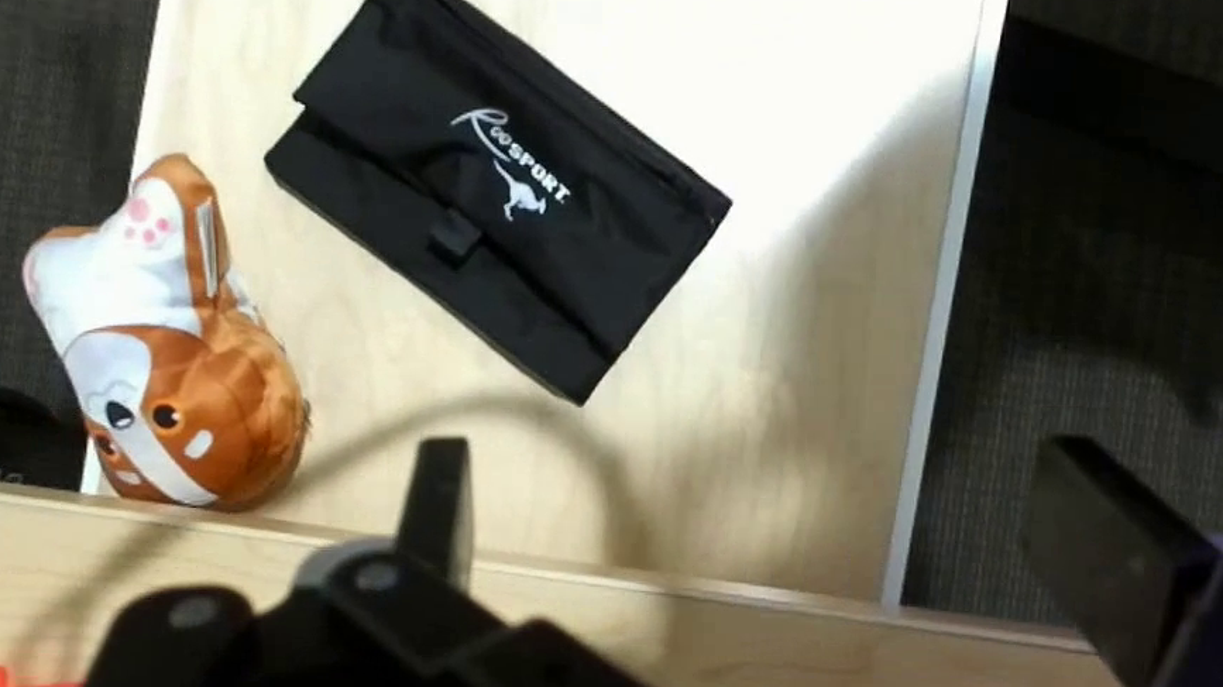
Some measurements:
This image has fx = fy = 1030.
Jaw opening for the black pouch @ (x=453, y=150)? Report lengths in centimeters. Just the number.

10.2

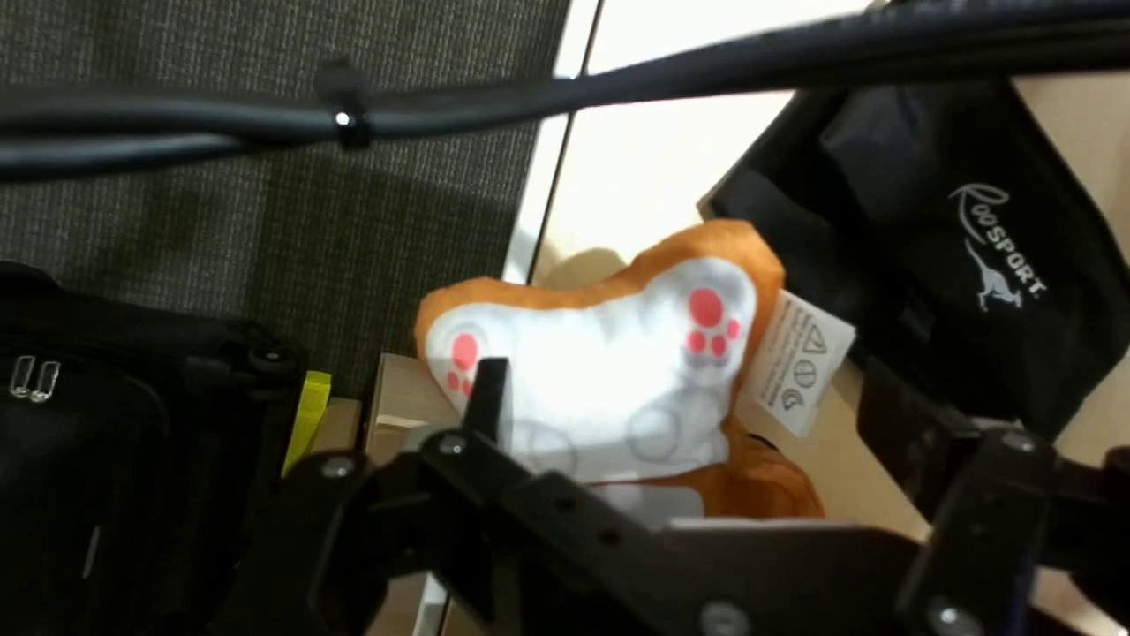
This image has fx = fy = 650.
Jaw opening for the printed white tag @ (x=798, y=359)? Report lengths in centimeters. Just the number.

2.1

